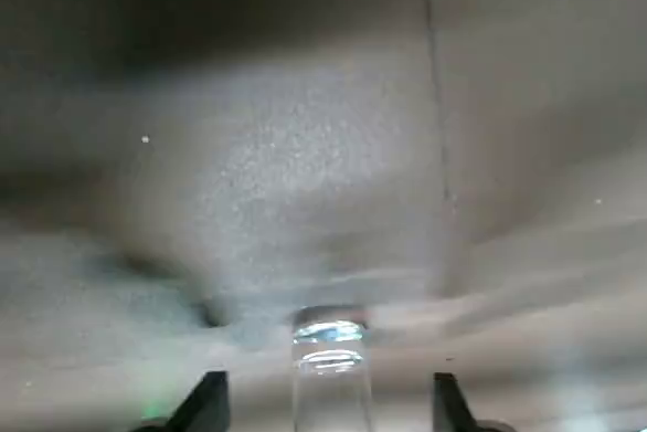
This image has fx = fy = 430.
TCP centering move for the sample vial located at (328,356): left by 0.001 metres, up by 0.014 metres
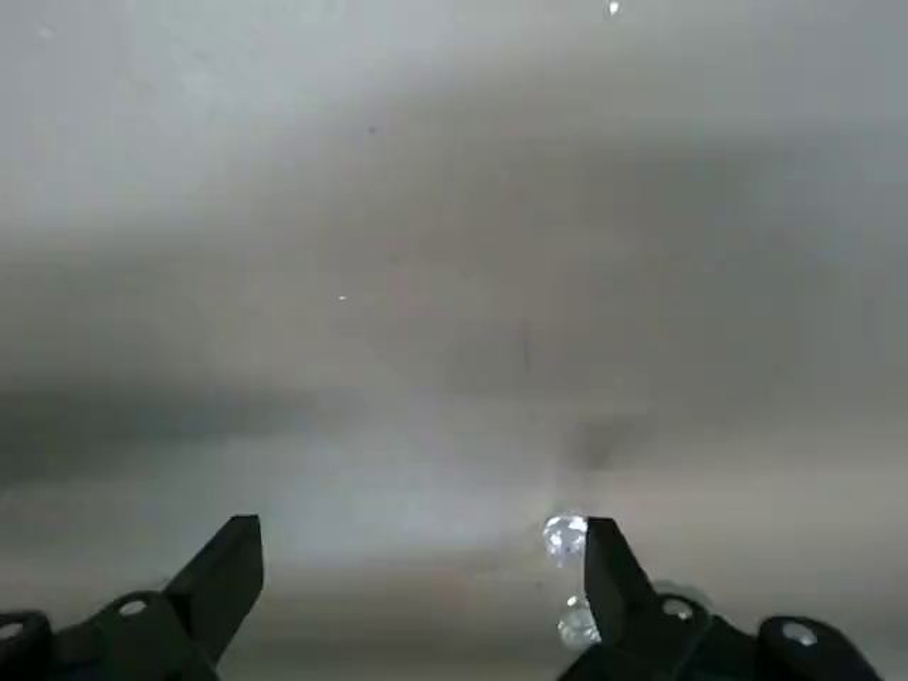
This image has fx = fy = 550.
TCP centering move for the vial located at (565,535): right by 0.075 metres, down by 0.094 metres
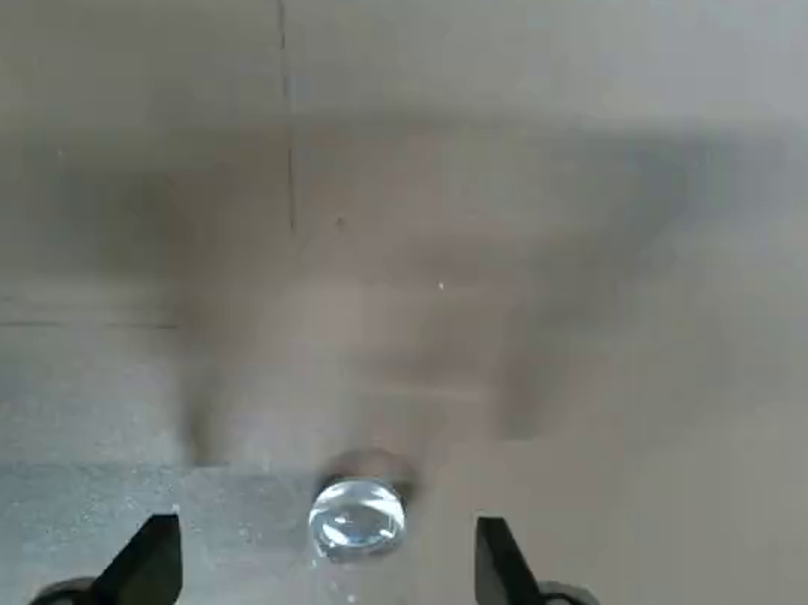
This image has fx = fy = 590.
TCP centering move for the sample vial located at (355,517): right by 0.006 metres, up by 0.001 metres
